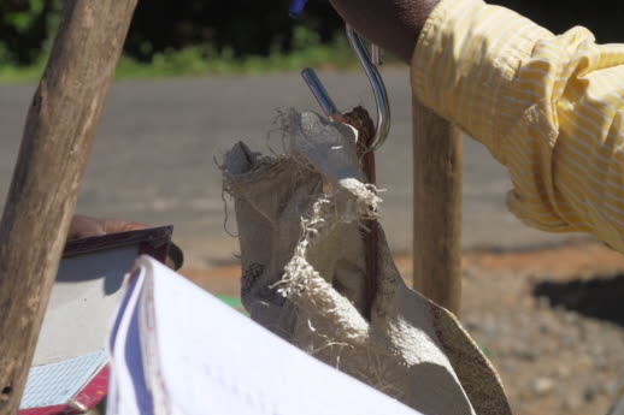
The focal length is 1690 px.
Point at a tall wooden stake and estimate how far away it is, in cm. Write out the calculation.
Location: (436, 206)
Edge pixels: (429, 110), (441, 304)
Apparent size = √((441 - 429)² + (304 - 110)²) = 194 px
Real size ≈ 25.9 cm
Depth = focal length × real size / apparent size = 1690 × 25.9 / 194 = 225.6 cm
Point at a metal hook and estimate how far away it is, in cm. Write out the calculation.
Location: (374, 82)
Edge pixels: (346, 24), (381, 143)
Apparent size = √((381 - 346)² + (143 - 24)²) = 124 px
Real size ≈ 13.7 cm
Depth = focal length × real size / apparent size = 1690 × 13.7 / 124 = 186.7 cm
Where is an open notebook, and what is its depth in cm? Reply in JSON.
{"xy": [82, 322], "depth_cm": 187.2}
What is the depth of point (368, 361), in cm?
186.3
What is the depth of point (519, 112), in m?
1.80
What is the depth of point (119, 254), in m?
1.91
